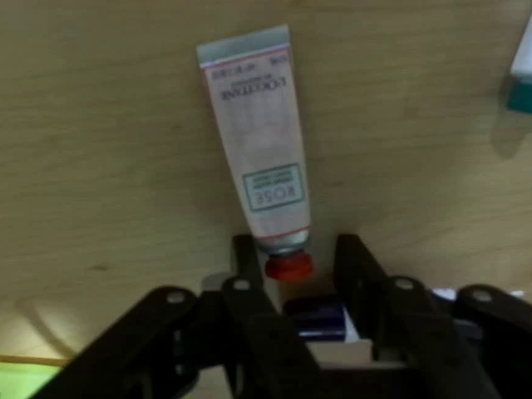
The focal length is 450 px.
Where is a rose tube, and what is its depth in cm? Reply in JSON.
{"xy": [258, 135], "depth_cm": 15.0}
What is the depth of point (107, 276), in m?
0.179
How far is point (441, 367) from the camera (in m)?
0.087
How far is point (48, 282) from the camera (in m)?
0.179
